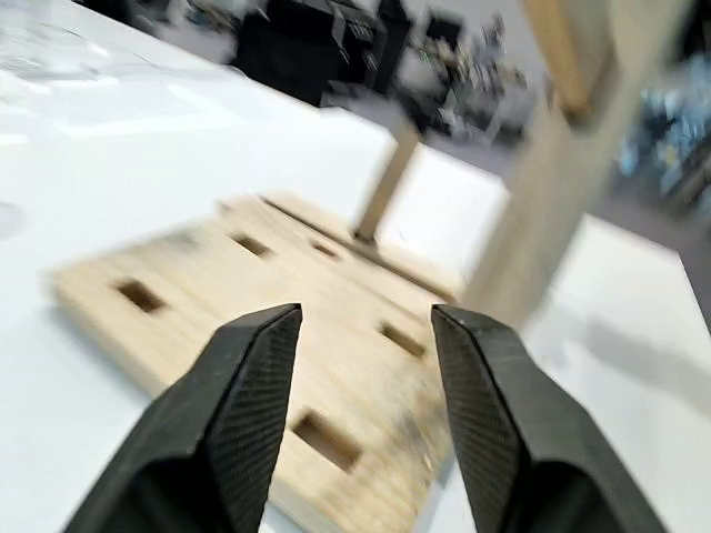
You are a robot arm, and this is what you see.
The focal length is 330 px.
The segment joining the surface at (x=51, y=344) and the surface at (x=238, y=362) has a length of 7.1 inches.
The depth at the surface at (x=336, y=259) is 10.9 inches.
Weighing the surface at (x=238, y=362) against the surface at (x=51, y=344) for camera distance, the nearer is the surface at (x=238, y=362).
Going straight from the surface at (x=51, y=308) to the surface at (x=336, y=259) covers 7.2 inches.
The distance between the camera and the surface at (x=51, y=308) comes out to 7.7 inches.
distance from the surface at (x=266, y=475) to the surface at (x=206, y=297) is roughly 6.0 inches
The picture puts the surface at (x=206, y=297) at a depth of 8.0 inches.
